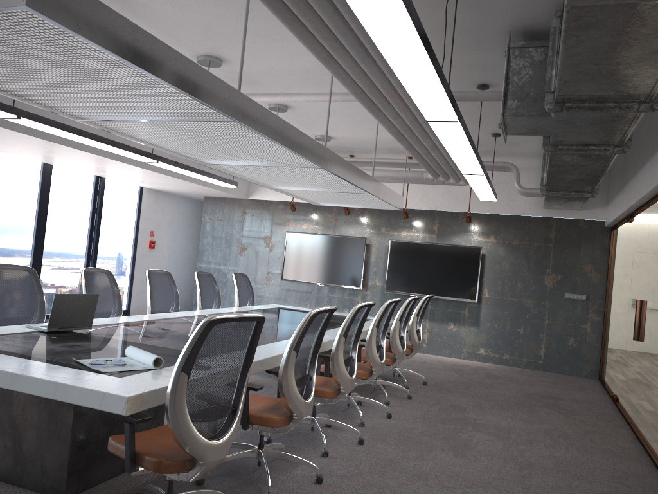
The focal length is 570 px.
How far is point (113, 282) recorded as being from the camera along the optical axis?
5639 mm

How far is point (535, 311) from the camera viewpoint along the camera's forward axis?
372 inches

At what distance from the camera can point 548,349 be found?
935 cm

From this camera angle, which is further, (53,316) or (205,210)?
(205,210)

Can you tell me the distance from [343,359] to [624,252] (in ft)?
16.9

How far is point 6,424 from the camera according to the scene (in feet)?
10.8

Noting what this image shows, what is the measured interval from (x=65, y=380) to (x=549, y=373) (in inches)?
323

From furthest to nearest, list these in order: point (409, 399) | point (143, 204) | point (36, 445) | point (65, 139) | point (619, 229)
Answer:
point (143, 204), point (619, 229), point (65, 139), point (409, 399), point (36, 445)

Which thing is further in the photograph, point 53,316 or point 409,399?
point 409,399

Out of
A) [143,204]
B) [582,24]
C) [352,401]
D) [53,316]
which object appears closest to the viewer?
[582,24]

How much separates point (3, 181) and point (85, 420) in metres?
6.55

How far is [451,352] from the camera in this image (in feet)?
32.4

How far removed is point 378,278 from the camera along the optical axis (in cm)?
1039

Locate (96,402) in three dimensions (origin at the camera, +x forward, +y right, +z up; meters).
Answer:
(2.62, -1.07, -0.71)

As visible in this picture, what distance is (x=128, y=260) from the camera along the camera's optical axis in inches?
436

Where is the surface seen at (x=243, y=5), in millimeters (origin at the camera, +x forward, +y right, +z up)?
(4408, -659, 1866)

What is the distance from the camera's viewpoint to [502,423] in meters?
5.72

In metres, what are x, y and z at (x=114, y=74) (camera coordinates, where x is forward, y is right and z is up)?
(3.00, -1.13, 0.91)

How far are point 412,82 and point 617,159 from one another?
6484 mm

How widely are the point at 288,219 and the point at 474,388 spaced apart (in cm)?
516

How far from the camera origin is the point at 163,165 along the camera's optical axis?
7206 millimetres

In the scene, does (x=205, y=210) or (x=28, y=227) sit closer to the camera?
(x=28, y=227)

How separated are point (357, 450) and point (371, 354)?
102 cm
